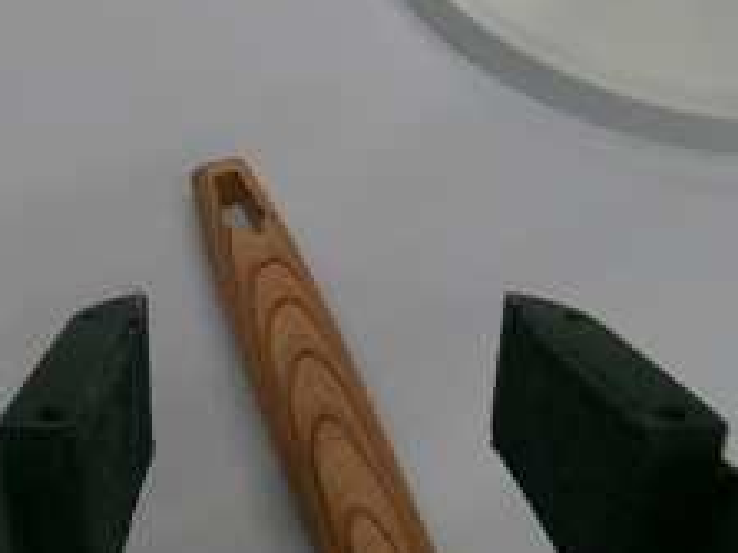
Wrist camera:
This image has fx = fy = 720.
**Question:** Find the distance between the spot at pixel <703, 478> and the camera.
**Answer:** 75 millimeters

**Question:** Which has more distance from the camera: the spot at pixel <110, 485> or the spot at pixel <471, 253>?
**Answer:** The spot at pixel <471, 253>

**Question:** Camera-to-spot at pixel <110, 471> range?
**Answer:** 78 millimeters

